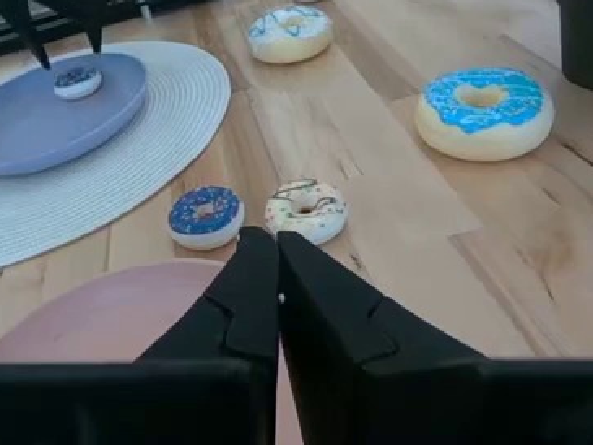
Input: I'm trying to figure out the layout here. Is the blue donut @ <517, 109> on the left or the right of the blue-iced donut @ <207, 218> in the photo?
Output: Right
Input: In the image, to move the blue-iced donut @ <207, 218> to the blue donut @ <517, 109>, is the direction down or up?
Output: Up
